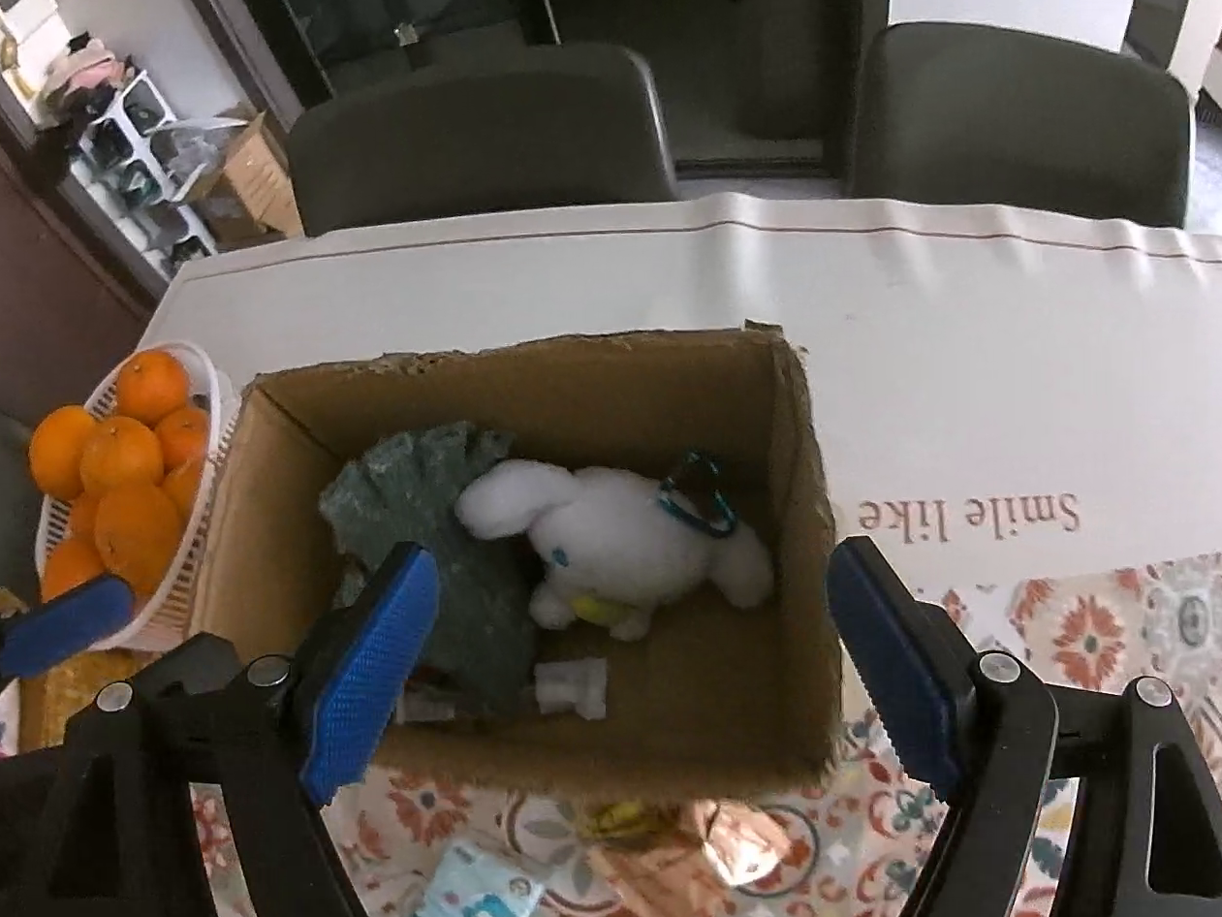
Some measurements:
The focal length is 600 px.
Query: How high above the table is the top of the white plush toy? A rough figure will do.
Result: roughly 102 millimeters
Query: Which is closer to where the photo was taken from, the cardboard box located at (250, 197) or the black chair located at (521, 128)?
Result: the black chair
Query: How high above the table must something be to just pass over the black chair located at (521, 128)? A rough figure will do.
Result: roughly 108 millimeters
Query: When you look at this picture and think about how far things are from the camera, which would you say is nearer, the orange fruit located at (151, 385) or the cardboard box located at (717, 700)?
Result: the cardboard box
